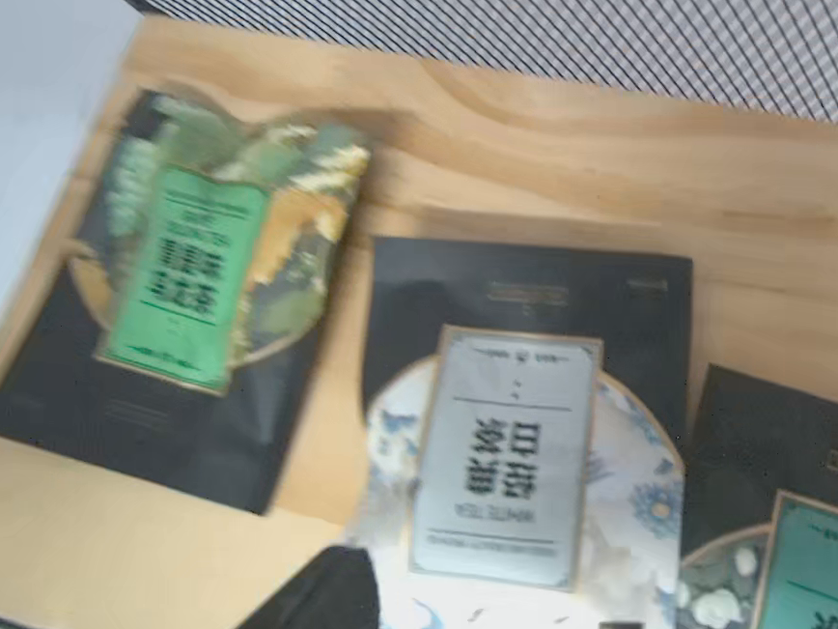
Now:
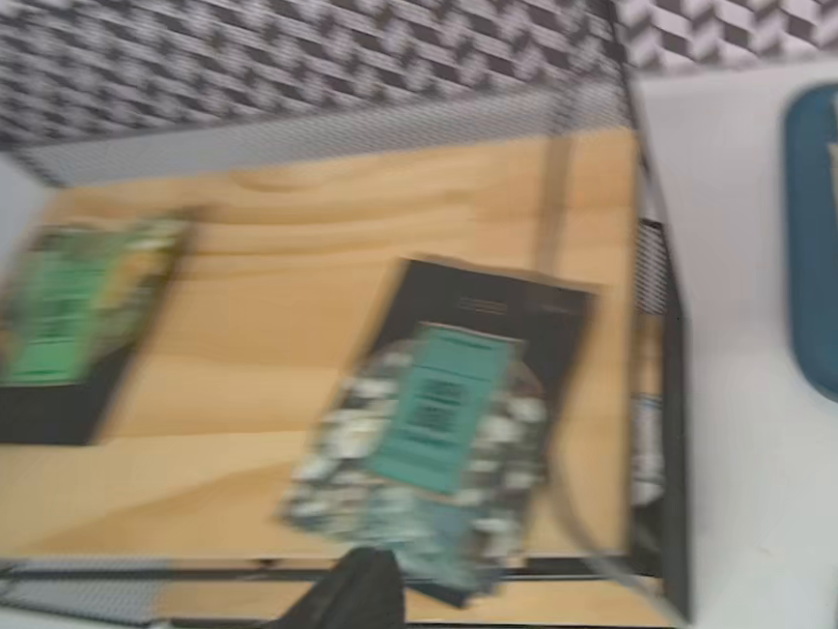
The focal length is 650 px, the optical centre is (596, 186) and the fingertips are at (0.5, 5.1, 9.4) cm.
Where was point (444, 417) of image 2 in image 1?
out of view
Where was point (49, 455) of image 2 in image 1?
[200, 514]
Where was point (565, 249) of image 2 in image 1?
out of view
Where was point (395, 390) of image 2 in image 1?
[750, 619]
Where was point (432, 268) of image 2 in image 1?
[776, 391]
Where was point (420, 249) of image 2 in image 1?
[767, 316]
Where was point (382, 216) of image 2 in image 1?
[693, 223]
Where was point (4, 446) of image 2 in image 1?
[128, 478]
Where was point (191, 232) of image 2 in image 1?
[374, 166]
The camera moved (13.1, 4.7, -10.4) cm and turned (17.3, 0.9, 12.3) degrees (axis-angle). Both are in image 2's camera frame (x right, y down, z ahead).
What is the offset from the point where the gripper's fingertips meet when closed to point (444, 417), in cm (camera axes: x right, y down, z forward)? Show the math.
Same point in image 1: out of view, so can't triangulate
Estimated depth ≈ 20.7 cm
Right of the camera ≈ -4.9 cm
Down from the camera ≈ 6.9 cm
Offset = (right, down, depth) − fingertips = (-4.9, 6.9, 20.7) − (0.5, 5.1, 9.4) = (-5.4, 1.8, 11.3) cm
If I closed now, would that point be between the fingertips? no
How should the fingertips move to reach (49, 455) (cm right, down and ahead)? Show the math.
Same point in image 1: (200, 514)
Lens distortion: small
Without the rotation = (200, 514) rotated by (-17.3, -0.9, -12.3) degrees = (202, 933)
Parallax in y = 933 − 455 = 478 px
Pixels from centre = 933 − 186 = 747 px
Depth = (focal length × move down − pixels from centre × move ahead) / parallax = (650 × 4.7 − 747 × (-10.4)) / 478 = (3055 − (-7768.8)) / 478 = 10823.8 / 478 = 22.6 cm
Right of the camera ≈ -19.2 cm
Down from the camera ≈ 8.7 cm
Offset = (right, down, depth) − fingertips = (-19.2, 8.7, 22.6) − (0.5, 5.1, 9.4) = (-19.7, 3.6, 13.2) cm
If I closed now, would that point be between the fingertips? no
